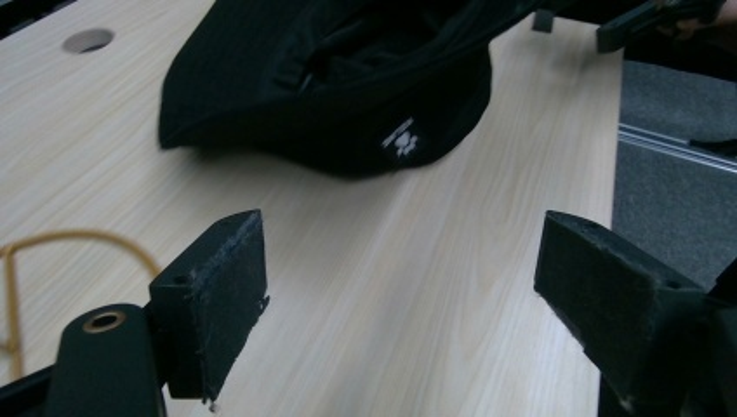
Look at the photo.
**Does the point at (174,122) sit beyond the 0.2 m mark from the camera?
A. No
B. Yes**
B.

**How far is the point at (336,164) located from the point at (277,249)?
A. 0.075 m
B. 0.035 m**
A.

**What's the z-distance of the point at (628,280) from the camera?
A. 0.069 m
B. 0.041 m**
A.

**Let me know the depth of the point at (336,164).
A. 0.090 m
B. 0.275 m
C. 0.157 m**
B.

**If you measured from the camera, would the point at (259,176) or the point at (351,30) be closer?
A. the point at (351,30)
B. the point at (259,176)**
B.

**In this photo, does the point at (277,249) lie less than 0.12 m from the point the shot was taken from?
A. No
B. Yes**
A.

